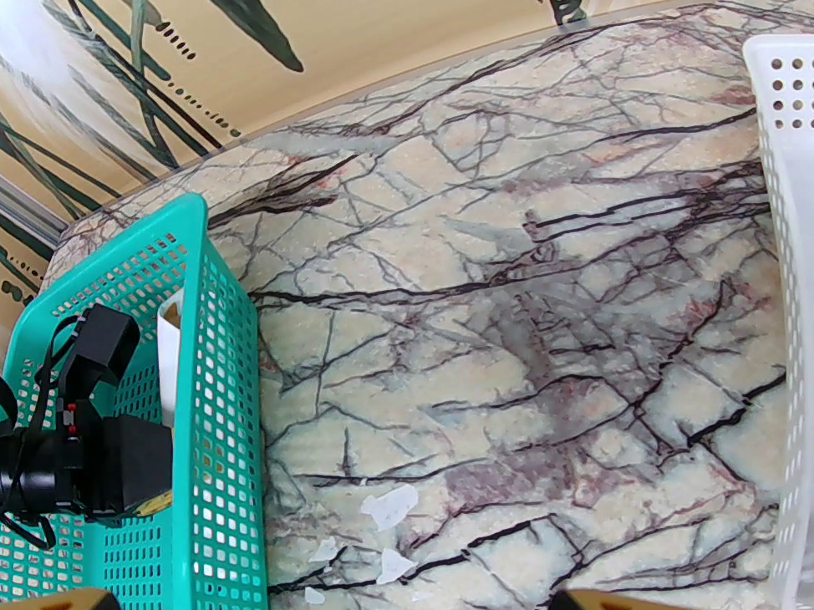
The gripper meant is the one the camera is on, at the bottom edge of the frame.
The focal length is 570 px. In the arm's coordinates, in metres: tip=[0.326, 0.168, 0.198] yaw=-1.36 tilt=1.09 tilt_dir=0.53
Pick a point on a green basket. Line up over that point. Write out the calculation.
Green basket: pixel (185, 571)
Spot straight below the gripper: (556, 579)
Offset right in the image ≈ -0.155 m
Offset up in the image ≈ 0.010 m
Image right, in the arm's axes = (cos(yaw), sin(yaw)) = (cos(-1.36), sin(-1.36)) = (0.209, -0.978)
Image up, in the arm's axes = (-sin(yaw), cos(yaw)) = (0.978, 0.209)
Move = offset right × image right + offset up × image up = -0.155 × (0.209, -0.978) + 0.010 × (0.978, 0.209) = (-0.023, 0.154) m
Goal = tip + move = (0.326, 0.168) + (-0.023, 0.154) = (0.303, 0.322) m
Length of the move = √((-0.023)² + 0.154²) = 0.156 m
Lined up to begin with (within 0.02 m)? 0.156 ≥ 0.02, so no
